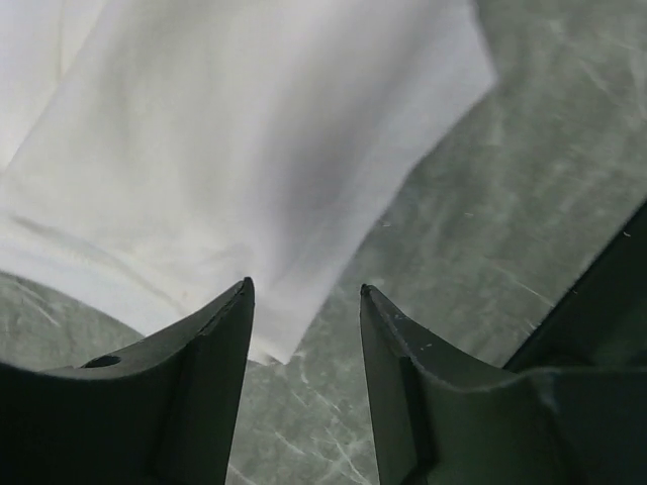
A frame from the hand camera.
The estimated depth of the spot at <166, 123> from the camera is seven inches.
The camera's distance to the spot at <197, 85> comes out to seven inches.
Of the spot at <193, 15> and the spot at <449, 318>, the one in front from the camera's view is the spot at <193, 15>.
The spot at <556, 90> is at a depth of seven inches.
